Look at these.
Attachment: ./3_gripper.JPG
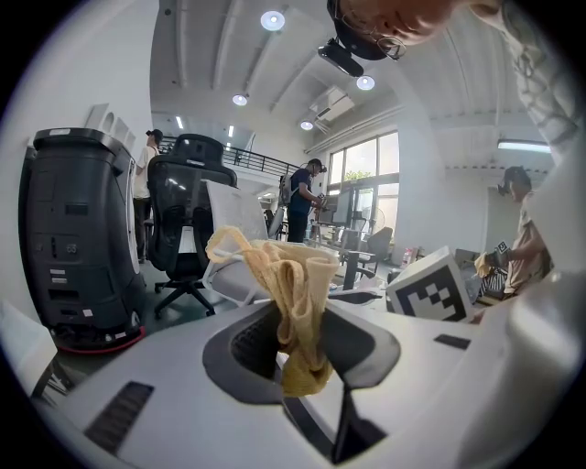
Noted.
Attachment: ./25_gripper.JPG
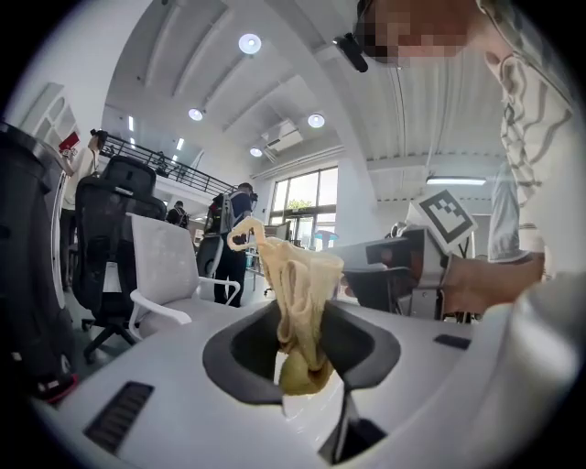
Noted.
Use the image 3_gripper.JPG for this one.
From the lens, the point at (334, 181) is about 18.6 ft away.
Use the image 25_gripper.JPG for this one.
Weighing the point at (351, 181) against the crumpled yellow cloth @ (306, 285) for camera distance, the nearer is the crumpled yellow cloth @ (306, 285).
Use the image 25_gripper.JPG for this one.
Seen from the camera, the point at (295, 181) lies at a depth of 19.2 ft.
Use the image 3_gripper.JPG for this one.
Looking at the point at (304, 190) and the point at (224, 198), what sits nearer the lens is the point at (224, 198).
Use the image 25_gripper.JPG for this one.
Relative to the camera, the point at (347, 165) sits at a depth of 14.2 ft.
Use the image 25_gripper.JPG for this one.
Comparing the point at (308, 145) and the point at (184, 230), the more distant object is the point at (308, 145).
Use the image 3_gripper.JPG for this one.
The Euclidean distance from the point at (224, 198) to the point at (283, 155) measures 20.3 ft.
